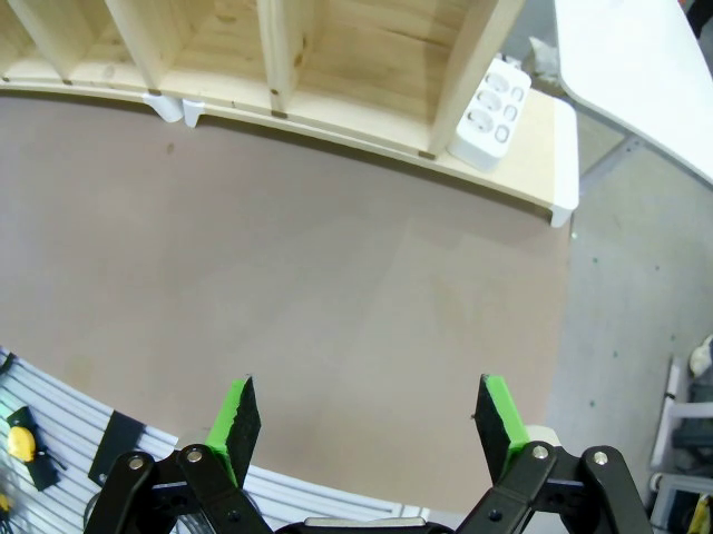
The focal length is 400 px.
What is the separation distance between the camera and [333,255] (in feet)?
1.639

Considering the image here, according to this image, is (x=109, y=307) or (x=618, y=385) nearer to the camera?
(x=109, y=307)

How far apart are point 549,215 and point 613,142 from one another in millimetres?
1695

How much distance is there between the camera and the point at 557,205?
19.32 inches

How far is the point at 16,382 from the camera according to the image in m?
0.532

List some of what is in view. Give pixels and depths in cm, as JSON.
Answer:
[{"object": "white power strip", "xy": [492, 107], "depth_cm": 47.2}]

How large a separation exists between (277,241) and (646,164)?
2159 millimetres

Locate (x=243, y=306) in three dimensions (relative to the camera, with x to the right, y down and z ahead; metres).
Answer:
(-0.137, 0.038, 0.473)

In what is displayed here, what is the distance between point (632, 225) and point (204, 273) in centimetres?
191.3

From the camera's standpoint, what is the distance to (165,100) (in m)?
0.485

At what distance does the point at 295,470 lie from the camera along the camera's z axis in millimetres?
430

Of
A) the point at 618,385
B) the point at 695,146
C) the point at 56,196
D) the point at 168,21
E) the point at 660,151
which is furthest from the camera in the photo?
the point at 660,151

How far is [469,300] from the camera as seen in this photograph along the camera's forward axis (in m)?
0.501

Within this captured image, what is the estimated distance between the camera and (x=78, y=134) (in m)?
0.509

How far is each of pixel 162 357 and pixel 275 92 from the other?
13.56 inches

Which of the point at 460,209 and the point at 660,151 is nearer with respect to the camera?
the point at 460,209

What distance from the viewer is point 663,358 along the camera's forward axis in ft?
4.843

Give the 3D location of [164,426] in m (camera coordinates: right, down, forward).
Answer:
(-0.232, 0.183, 0.426)
